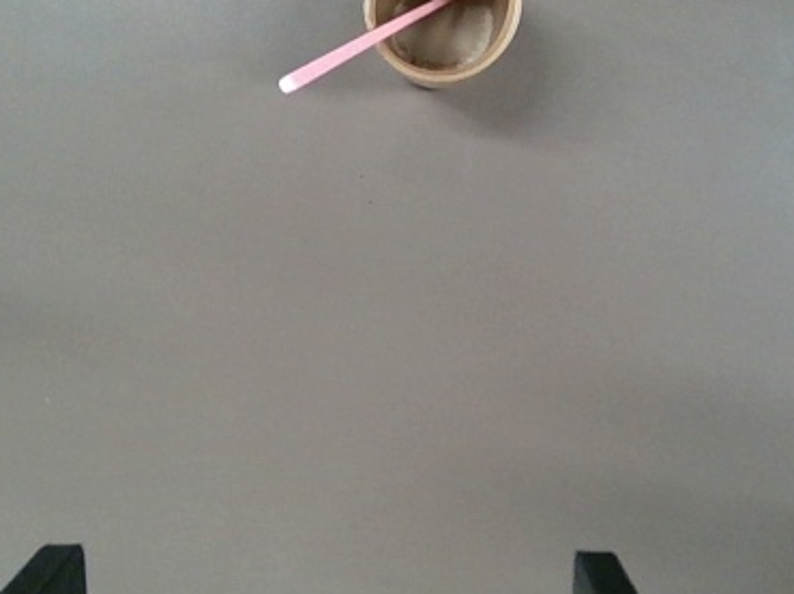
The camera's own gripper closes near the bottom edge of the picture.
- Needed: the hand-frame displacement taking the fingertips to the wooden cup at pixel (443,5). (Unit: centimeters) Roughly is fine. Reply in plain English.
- To get to the wooden cup at pixel (443,5): 4 cm right, 18 cm up and 36 cm forward.
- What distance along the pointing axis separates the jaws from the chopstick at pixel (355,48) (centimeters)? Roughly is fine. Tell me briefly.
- Approximately 27 cm.
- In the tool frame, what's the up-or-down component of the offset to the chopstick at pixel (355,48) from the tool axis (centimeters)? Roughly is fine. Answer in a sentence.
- That's 14 cm up, gripper frame.
